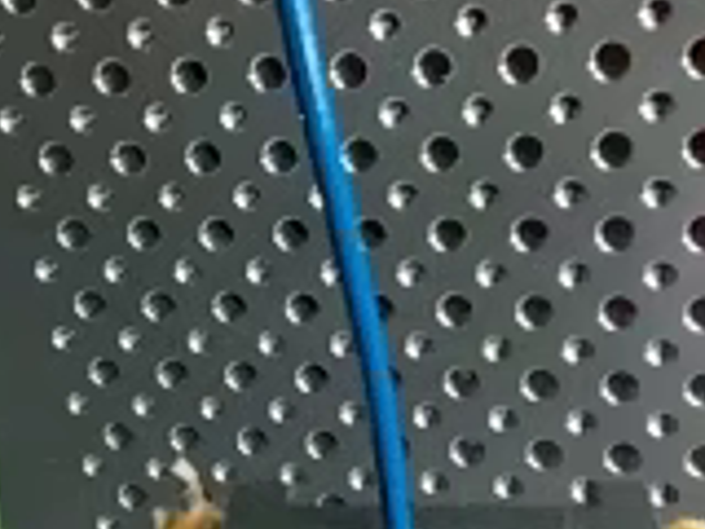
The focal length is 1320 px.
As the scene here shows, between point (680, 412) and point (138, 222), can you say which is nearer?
point (680, 412)

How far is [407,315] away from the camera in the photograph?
0.329 m

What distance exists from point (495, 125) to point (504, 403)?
0.072m

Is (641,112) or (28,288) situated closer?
(641,112)

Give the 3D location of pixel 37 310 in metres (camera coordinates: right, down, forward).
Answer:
(-0.085, 0.013, 0.362)

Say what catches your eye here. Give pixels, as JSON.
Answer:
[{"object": "blue cable", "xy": [332, 178]}]

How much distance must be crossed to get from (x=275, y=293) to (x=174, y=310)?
0.029 metres

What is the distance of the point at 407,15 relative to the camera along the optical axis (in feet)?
0.987

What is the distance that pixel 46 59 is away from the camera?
331 mm

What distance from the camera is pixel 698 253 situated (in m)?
0.302

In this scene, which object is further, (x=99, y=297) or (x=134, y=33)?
(x=99, y=297)

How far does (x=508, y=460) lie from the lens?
0.338m

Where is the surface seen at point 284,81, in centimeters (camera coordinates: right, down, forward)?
(-1.6, -4.3, 31.7)

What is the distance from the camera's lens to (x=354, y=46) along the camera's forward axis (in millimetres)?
307

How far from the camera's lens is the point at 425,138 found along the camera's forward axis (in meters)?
0.311

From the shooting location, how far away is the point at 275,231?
33.2cm

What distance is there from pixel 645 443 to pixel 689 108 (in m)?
0.086
